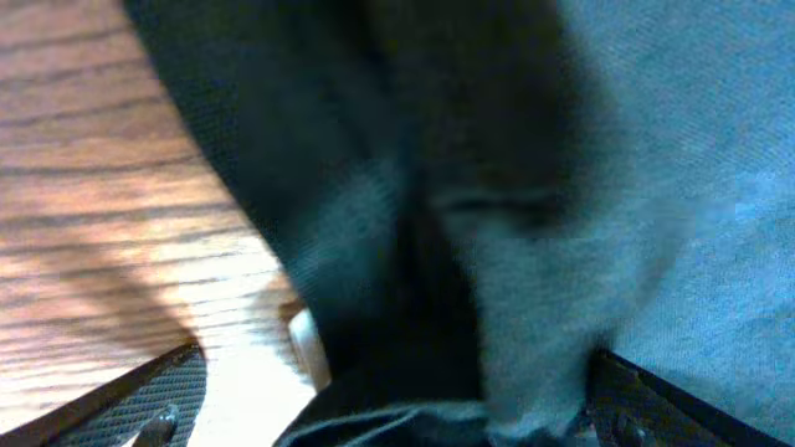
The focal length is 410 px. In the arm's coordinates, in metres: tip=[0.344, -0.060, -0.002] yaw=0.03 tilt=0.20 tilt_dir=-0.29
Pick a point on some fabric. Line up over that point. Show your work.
Fabric: pixel (503, 165)
Where the gripper would land: (395, 367)
Gap right in the picture ≈ 0.021 m
Gap up in the picture ≈ 0.047 m
Picture right, in the arm's axes = (cos(yaw), sin(yaw)) = (cos(0.03), sin(0.03)) = (1.000, 0.030)
Picture up, in the arm's axes = (-sin(yaw), cos(yaw)) = (-0.030, 1.000)
Move = gap right × picture right + gap up × picture up = 0.021 × (1.000, 0.030) + 0.047 × (-0.030, 1.000) = (0.020, 0.048) m
Goal = tip + move = (0.344, -0.060) + (0.020, 0.048) = (0.364, -0.012) m
Length of the move = √(0.020² + 0.048²) = 0.052 m
Lined up before the move (within 0.02 m)? 0.052 ≥ 0.02, so no
